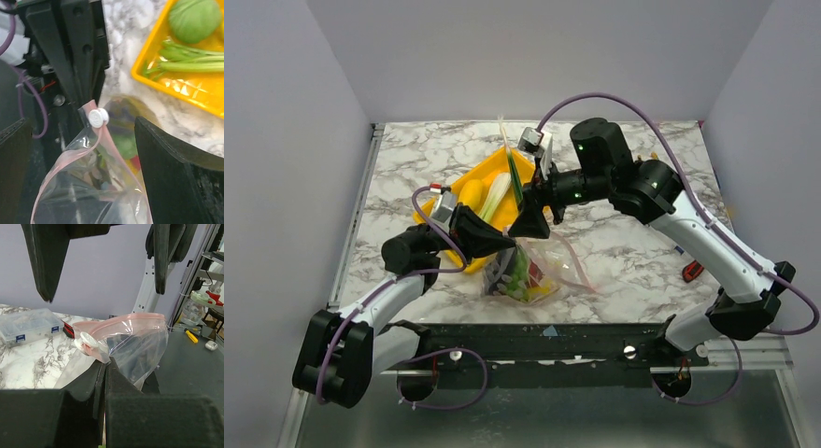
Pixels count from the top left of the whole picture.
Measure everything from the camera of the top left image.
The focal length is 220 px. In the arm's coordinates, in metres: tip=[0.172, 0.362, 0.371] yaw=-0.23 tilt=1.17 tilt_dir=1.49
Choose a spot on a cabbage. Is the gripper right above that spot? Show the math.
Cabbage: at (195, 18)
Going straight down, the gripper lands at: (98, 126)
Gap right in the image: about 0.122 m
Gap up in the image: about 0.224 m
Image right, in the arm's axes = (cos(yaw), sin(yaw)) = (cos(-0.23), sin(-0.23)) = (0.974, -0.228)
Image up, in the arm's axes = (-sin(yaw), cos(yaw)) = (0.228, 0.974)
Move = gap right * image right + gap up * image up = 0.122 * (0.974, -0.228) + 0.224 * (0.228, 0.974) = (0.170, 0.190) m
New position = tip + move = (0.172, 0.362) + (0.170, 0.190) = (0.342, 0.552) m
Distance to move = sqrt(0.170^2 + 0.190^2) = 0.255 m
Lined up (within 0.02 m)? 0.255 >= 0.02, so no
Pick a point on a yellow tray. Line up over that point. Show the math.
Yellow tray: at (152, 46)
Going straight down, the gripper lands at: (98, 126)
Gap right in the image: about 0.037 m
Gap up in the image: about 0.200 m
Image right, in the arm's axes = (cos(yaw), sin(yaw)) = (cos(-0.23), sin(-0.23)) = (0.974, -0.228)
Image up, in the arm's axes = (-sin(yaw), cos(yaw)) = (0.228, 0.974)
Move = gap right * image right + gap up * image up = 0.037 * (0.974, -0.228) + 0.200 * (0.228, 0.974) = (0.082, 0.186) m
New position = tip + move = (0.172, 0.362) + (0.082, 0.186) = (0.254, 0.548) m
Distance to move = sqrt(0.082^2 + 0.186^2) = 0.203 m
Lined up before the move (within 0.02 m)? 0.203 >= 0.02, so no
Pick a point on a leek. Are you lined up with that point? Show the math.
Leek: at (220, 60)
Going straight down, the gripper lands at: (98, 126)
Gap right in the image: about 0.164 m
Gap up in the image: about 0.151 m
Image right, in the arm's axes = (cos(yaw), sin(yaw)) = (cos(-0.23), sin(-0.23)) = (0.974, -0.228)
Image up, in the arm's axes = (-sin(yaw), cos(yaw)) = (0.228, 0.974)
Move = gap right * image right + gap up * image up = 0.164 * (0.974, -0.228) + 0.151 * (0.228, 0.974) = (0.194, 0.110) m
New position = tip + move = (0.172, 0.362) + (0.194, 0.110) = (0.366, 0.472) m
Distance to move = sqrt(0.194^2 + 0.110^2) = 0.223 m
Lined up (within 0.02 m)? 0.223 >= 0.02, so no
